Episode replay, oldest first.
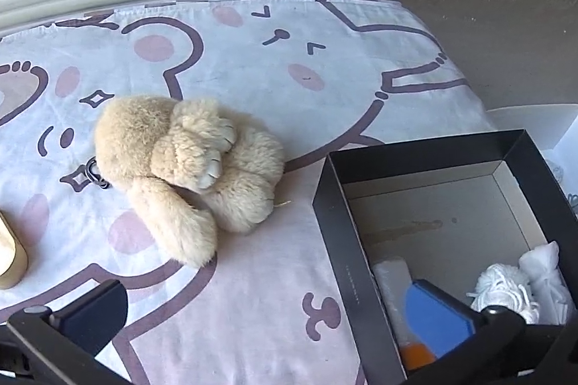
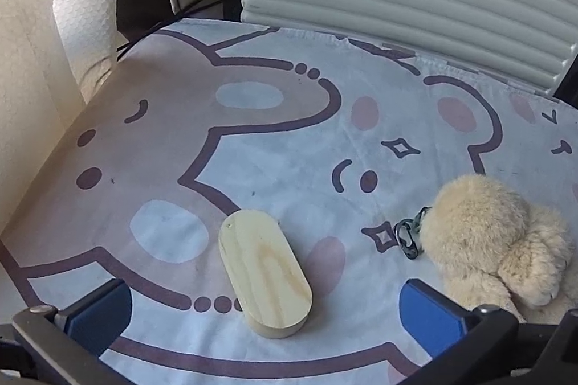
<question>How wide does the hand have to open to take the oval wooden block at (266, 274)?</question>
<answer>About 4.7 cm.</answer>
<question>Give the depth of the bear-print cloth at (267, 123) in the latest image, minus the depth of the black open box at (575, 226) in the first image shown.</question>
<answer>11.1 cm.</answer>
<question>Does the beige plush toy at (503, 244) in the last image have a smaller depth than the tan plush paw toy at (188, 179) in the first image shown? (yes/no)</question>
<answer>Yes.</answer>
